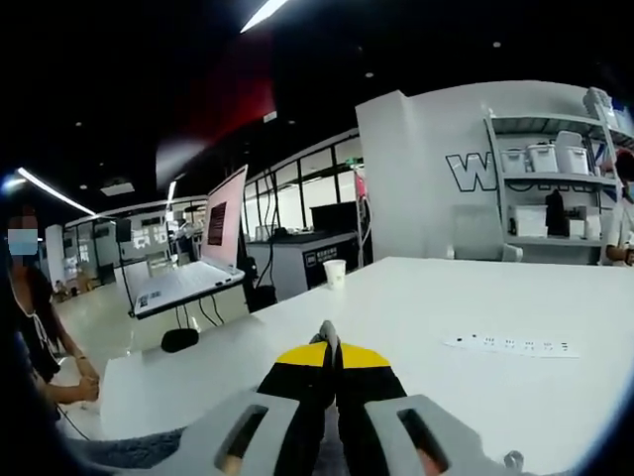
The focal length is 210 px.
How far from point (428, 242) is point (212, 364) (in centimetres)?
255.2

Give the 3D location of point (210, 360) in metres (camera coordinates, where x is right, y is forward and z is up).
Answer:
(-0.225, 0.308, -0.212)

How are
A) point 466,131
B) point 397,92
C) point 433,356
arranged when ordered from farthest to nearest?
1. point 397,92
2. point 466,131
3. point 433,356

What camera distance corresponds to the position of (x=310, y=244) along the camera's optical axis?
2226 millimetres

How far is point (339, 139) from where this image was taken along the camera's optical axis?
3582mm

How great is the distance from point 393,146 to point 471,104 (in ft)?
4.01

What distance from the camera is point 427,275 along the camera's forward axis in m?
0.68

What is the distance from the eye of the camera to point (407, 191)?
2.33 meters

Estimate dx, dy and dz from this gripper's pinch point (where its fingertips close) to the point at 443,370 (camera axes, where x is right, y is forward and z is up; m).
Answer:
(0.157, 0.109, -0.125)

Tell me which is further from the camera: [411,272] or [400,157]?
[400,157]

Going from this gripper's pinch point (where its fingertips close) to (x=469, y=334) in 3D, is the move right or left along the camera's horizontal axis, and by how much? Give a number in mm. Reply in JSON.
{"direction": "right", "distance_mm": 248}

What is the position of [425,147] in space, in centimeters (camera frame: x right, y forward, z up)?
(120.0, 219.3, 126.2)

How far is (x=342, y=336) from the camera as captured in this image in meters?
0.39

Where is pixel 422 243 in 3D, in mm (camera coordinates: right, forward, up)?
(1115, 2332, 59)

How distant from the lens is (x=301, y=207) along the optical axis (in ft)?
15.20

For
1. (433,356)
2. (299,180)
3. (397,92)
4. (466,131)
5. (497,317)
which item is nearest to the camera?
(433,356)

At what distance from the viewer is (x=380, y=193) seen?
2.55 m

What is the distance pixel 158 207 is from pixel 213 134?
6553mm

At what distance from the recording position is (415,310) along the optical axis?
0.44 meters

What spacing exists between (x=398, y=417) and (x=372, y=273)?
2.497ft

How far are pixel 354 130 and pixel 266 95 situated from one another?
3572mm

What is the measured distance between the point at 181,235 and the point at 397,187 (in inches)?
150.81

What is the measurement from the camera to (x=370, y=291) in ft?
2.00

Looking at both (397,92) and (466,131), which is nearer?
(466,131)

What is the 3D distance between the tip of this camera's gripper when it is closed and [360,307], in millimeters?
395

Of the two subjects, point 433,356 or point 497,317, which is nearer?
point 433,356

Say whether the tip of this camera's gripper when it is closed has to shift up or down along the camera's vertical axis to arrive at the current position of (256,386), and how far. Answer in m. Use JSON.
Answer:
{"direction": "down", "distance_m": 0.153}
